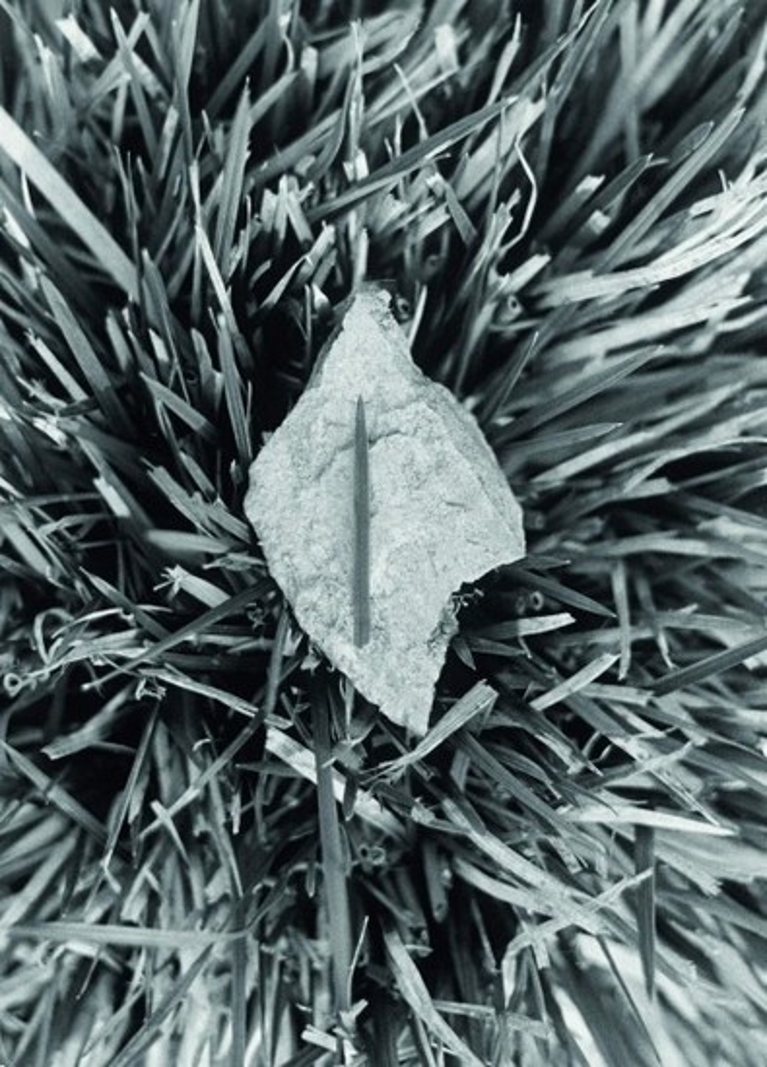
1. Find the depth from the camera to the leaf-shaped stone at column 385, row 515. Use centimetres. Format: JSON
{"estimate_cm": 29}
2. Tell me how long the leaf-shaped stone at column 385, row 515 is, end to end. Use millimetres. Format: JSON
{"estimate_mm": 63}
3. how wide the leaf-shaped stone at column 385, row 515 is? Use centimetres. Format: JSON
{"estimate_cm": 4}
